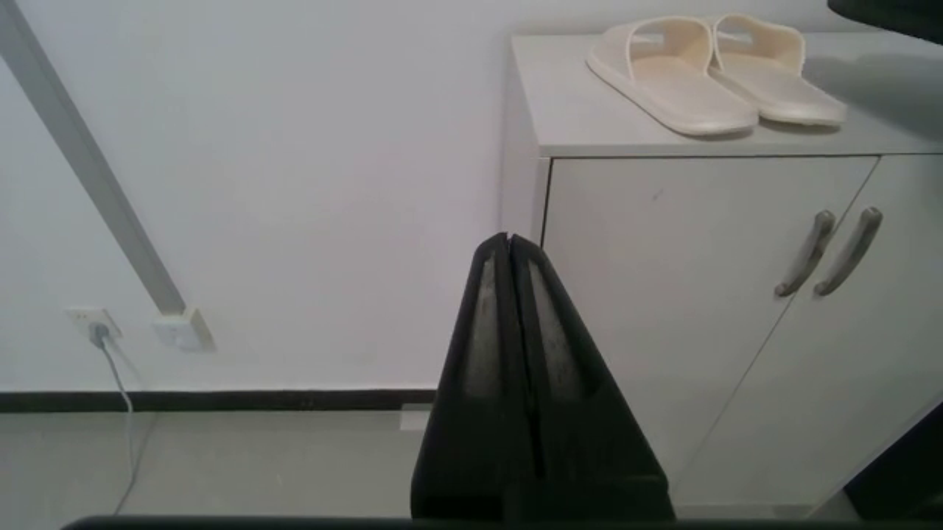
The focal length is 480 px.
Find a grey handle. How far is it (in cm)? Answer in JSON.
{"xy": [870, 223], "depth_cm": 41.9}
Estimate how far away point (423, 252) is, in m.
0.821
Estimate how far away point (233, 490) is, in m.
0.981
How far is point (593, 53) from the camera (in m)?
0.499
